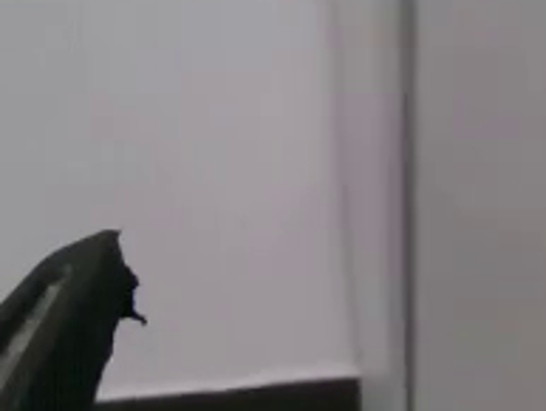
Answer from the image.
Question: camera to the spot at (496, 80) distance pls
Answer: 29.4 cm

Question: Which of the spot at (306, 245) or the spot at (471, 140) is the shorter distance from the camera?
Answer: The spot at (471, 140)

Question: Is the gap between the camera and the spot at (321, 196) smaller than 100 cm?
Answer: Yes

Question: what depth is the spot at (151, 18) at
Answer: 51.1 cm

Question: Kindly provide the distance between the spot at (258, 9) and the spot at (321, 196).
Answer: 12.3 cm

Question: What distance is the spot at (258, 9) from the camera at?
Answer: 50.7 cm

